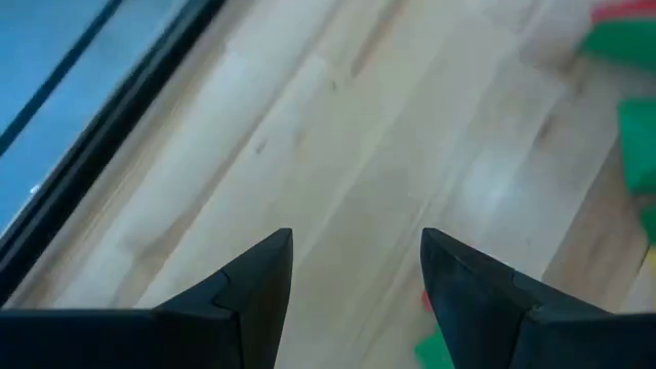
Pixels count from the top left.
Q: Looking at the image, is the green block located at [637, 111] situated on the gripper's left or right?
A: Right, judging by the image.
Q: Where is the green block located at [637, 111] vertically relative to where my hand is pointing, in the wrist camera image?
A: Just 1.1 inches up.
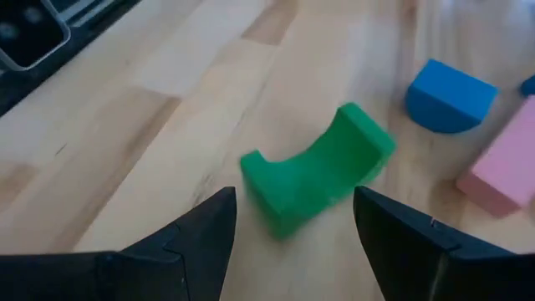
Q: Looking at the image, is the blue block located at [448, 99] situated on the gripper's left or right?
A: Right, judging by the image.
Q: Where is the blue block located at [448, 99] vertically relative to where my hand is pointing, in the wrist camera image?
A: Just 1.2 inches up.
